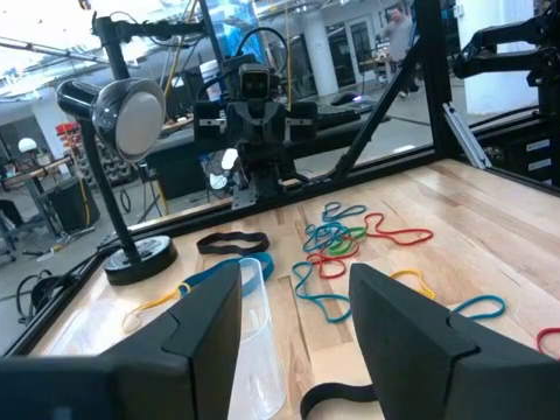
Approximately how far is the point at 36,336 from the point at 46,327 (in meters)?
0.025

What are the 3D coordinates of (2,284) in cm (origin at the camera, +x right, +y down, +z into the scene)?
(-206.5, 55.2, 268.8)

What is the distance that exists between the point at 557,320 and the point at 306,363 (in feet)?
0.708

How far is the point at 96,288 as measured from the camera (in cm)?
63.1

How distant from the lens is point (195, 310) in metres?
0.074

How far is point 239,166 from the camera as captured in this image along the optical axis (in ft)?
2.491

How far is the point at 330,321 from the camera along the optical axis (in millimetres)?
395

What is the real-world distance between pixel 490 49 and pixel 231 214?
26.87 inches

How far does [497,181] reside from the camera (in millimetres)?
586

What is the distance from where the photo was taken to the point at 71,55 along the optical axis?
4016mm

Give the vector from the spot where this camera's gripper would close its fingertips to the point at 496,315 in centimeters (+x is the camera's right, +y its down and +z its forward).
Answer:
(18.9, 7.5, 23.5)

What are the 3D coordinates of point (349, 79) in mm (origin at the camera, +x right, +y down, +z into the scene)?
(786, -1484, 4357)

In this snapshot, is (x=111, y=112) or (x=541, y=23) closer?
(x=111, y=112)

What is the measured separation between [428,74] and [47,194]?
12.202 ft

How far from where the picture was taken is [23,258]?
3.094m

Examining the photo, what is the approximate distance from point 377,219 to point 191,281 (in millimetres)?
293

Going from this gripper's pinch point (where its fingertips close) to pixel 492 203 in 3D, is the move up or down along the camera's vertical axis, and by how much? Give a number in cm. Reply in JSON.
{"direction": "up", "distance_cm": 2.9}

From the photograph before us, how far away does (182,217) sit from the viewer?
30.78 inches

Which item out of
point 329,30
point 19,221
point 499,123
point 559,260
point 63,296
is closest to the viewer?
point 559,260

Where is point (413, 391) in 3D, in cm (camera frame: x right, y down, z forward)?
(2.5, 3.4, 7.2)

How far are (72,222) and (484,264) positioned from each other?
388.5 cm

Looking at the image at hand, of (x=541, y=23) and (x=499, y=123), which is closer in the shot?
(x=541, y=23)

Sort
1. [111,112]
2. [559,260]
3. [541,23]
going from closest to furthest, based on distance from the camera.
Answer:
[559,260], [111,112], [541,23]

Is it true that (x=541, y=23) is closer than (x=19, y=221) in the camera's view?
Yes

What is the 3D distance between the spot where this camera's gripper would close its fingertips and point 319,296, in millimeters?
335

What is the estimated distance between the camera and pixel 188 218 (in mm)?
780

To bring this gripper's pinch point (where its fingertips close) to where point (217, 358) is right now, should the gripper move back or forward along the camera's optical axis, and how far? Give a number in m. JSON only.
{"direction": "back", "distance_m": 0.037}
